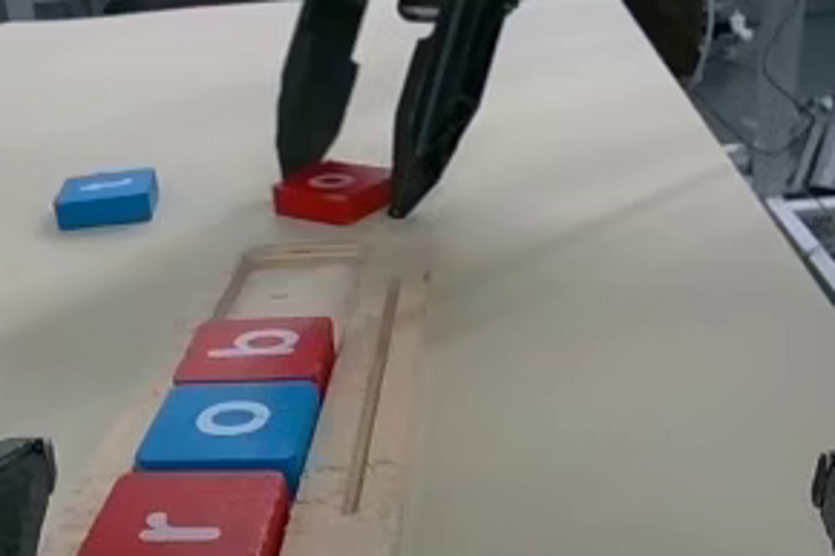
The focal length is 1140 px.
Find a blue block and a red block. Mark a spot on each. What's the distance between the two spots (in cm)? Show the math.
Blue block: pixel (214, 424), depth ≈ 21.3 cm
Red block: pixel (179, 540), depth ≈ 18.0 cm
Difference in the image plane ≈ 1.8 cm
Depth difference = 21.3 - 18.0 = 3.3 cm
Total distance = √(difference in the image plane² + depth difference²) = √(1.8² + 3.3²) = 3.8 cm
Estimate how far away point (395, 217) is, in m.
0.336
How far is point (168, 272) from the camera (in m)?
0.325
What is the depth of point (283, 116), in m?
0.361
